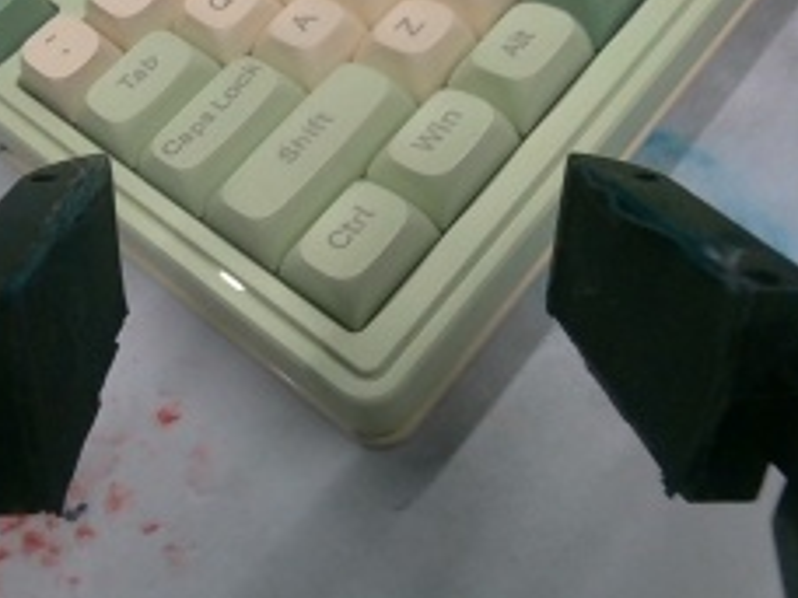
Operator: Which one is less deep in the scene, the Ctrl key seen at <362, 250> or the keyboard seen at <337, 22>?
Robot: Ctrl key
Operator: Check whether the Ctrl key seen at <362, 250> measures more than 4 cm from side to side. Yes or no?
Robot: No.
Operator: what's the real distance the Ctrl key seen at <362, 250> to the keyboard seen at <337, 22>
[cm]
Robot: 5.0
